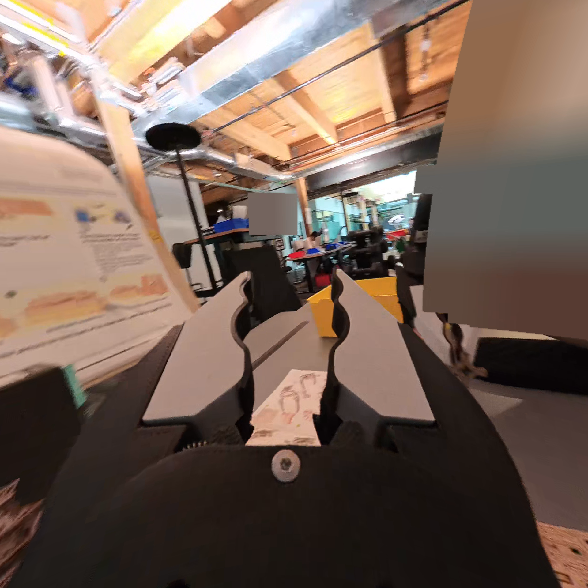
The camera sees the point at (406, 79) at a depth of 171.6 inches.
The depth at the point at (244, 327) is 4.1 inches.
The point at (11, 314) is at a depth of 9.8 inches.
Of the point at (12, 125) and the point at (247, 368), the lower depth value goes to the point at (247, 368).
Of the point at (102, 75) and the point at (579, 515), the camera is closer to the point at (579, 515).
Between the point at (406, 79) and the point at (244, 327), the distance is 238.3 inches.
